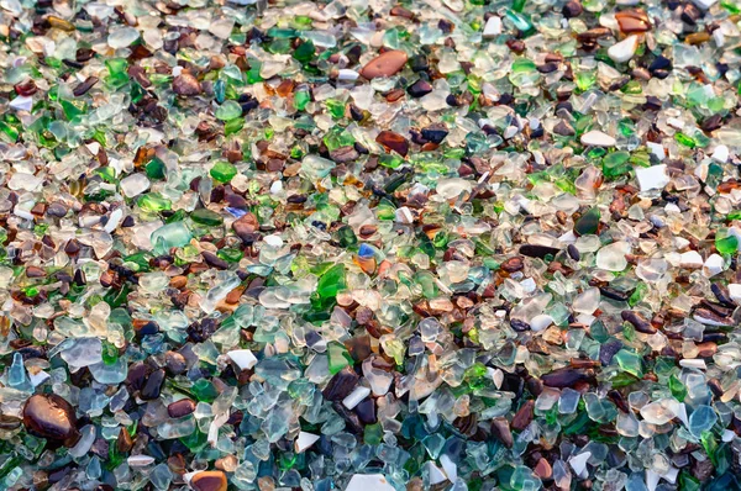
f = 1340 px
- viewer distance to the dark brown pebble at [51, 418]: 68.0 cm
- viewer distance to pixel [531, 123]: 81.2 cm
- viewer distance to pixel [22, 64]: 84.2 cm
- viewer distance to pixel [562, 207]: 75.9 cm
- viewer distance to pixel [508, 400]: 68.9 cm
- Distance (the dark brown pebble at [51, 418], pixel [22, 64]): 26.4 cm
